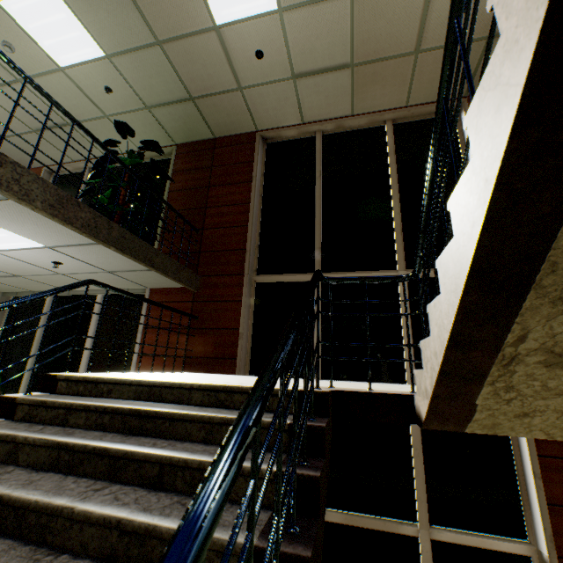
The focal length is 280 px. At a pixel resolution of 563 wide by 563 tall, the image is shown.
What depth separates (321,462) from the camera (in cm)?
157

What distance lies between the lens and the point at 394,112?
541 cm

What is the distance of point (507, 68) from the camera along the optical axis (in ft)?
2.48

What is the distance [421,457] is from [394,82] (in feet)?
19.7

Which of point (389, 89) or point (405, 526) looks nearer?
point (405, 526)

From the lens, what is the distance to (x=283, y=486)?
3.56ft

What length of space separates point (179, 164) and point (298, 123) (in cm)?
281

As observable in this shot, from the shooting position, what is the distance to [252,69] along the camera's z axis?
4863mm

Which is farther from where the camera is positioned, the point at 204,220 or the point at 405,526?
the point at 204,220

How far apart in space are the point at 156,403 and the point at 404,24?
19.2 feet

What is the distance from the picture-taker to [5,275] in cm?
516

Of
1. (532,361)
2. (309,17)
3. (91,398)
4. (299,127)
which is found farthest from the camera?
(299,127)

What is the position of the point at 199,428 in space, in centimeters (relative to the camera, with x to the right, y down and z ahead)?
(-55, 99, 189)

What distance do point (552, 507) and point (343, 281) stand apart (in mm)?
3778

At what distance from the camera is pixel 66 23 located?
14.1ft

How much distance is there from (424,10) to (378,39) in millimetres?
641

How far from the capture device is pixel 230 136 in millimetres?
6273

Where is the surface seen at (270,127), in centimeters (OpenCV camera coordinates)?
(-23, -329, 600)

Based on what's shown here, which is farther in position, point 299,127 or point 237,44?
point 299,127

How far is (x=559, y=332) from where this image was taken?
1.16 meters

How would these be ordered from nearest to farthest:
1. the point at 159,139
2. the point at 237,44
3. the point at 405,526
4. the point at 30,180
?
the point at 30,180, the point at 405,526, the point at 237,44, the point at 159,139

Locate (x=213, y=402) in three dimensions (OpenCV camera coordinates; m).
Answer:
(-0.53, 0.95, 2.21)

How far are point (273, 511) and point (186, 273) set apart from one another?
13.4 feet
